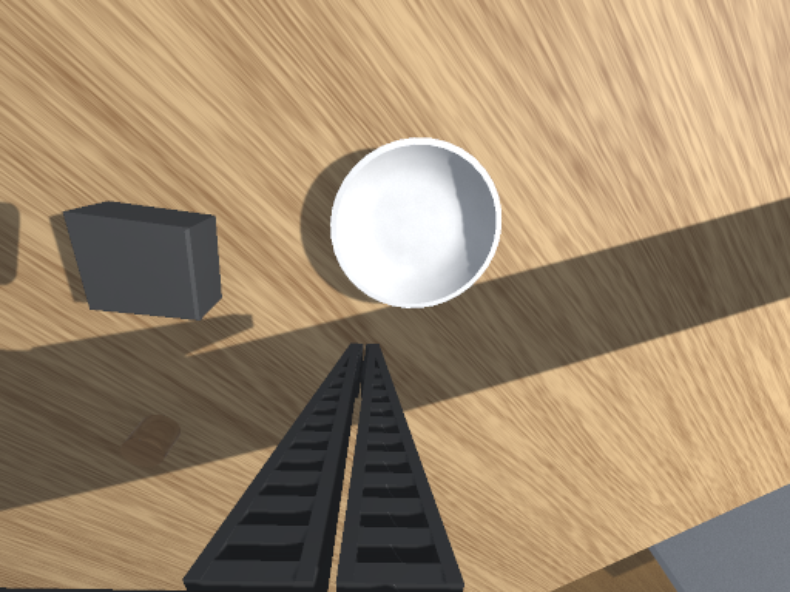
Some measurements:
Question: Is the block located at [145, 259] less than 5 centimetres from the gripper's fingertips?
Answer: No.

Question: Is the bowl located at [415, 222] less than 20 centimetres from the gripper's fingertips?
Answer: Yes.

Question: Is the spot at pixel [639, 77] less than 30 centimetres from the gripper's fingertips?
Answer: Yes.

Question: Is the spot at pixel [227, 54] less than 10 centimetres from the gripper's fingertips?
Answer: No.

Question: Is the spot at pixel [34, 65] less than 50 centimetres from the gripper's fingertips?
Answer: Yes.

